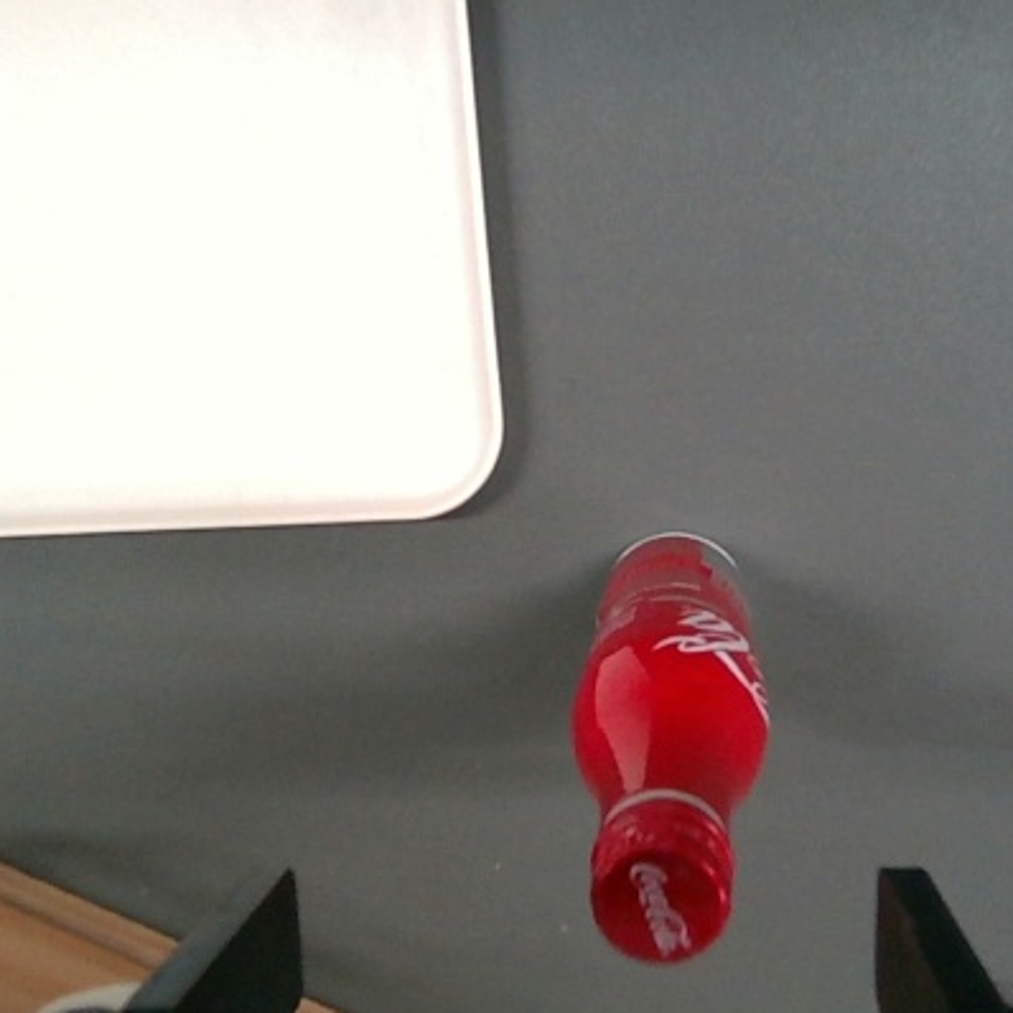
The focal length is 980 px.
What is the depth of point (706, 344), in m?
0.335
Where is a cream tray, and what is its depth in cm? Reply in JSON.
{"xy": [146, 222], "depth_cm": 32.6}
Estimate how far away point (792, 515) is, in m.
0.349
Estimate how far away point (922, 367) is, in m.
0.336
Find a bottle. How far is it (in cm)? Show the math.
Pixel: (675, 716)
Edge pixels: (571, 727), (762, 770)
Size in the image = √((762 - 571)² + (770 - 727)²) = 196 px
True size ≈ 4.6 cm
Distance = focal length · true size / size in the image = 980 · 4.6 / 196 = 23.0 cm
